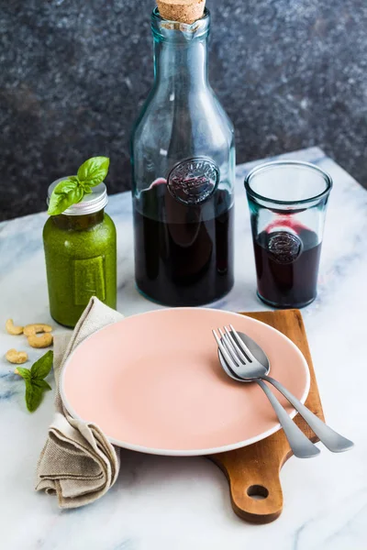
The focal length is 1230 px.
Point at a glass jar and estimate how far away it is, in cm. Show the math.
Location: (183, 173)
Opposite edges: (181, 25), (183, 302)
Apparent size = √((183 - 181)² + (302 - 25)²) = 277 px
Physical size ≈ 25.5 cm
Depth = focal length · physical size / apparent size = 1230 · 25.5 / 277 = 113.2 cm
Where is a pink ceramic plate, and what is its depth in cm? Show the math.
Location: (176, 383)
Opposite edges: (61, 381), (308, 385)
Apparent size = √((308 - 61)² + (385 - 381)²) = 247 px
Physical size ≈ 20.9 cm
Depth = focal length · physical size / apparent size = 1230 · 20.9 / 247 = 104.1 cm
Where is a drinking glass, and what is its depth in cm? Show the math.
Location: (287, 228)
Opposite edges: (287, 160), (287, 307)
Apparent size = 307 - 160 = 147 px
Physical size ≈ 13.8 cm
Depth = focal length · physical size / apparent size = 1230 · 13.8 / 147 = 115.5 cm
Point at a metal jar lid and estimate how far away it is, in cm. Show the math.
Location: (86, 200)
Opposite edges: (48, 197), (107, 202)
Apparent size = √((107 - 48)² + (202 - 197)²) = 59 px
Physical size ≈ 5.3 cm
Depth = focal length · physical size / apparent size = 1230 · 5.3 / 59 = 110.5 cm
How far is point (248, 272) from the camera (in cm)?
124.4
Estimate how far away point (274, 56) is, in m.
1.430
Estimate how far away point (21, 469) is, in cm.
99.6
